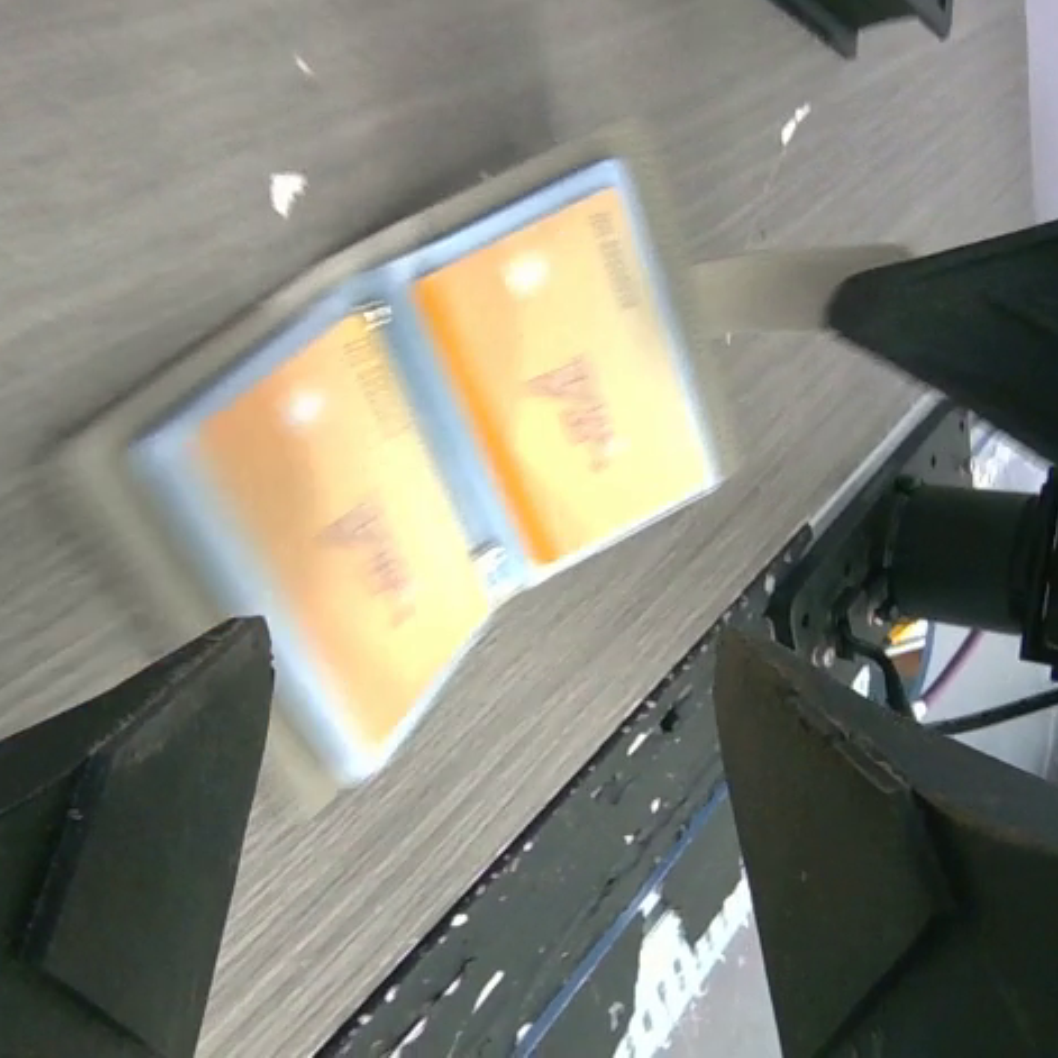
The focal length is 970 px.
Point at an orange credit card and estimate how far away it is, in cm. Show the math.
Position in the image: (542, 311)
Edge pixels: (511, 235), (642, 524)
Apparent size = sqrt((642 - 511)^2 + (524 - 235)^2) = 317 px
True size ≈ 7.9 cm
Depth = focal length * true size / apparent size = 970 * 7.9 / 317 = 24.2 cm
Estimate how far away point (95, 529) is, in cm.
18.8
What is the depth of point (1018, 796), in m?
0.080
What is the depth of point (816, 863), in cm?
10.2
